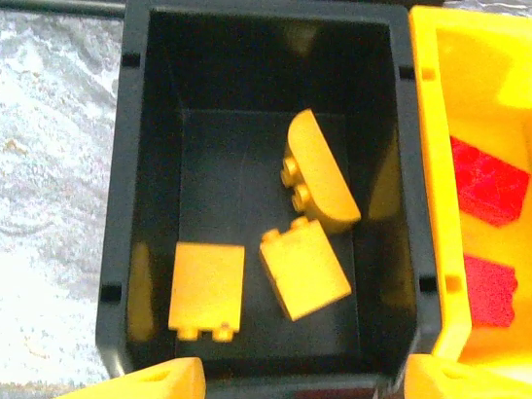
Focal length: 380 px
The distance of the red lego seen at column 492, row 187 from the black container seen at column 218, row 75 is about 0.165 metres.
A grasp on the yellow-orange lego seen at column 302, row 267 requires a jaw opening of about 0.033 metres.
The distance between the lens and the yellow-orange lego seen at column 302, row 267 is 0.182 metres.
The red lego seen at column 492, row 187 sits 0.219 metres from the camera.
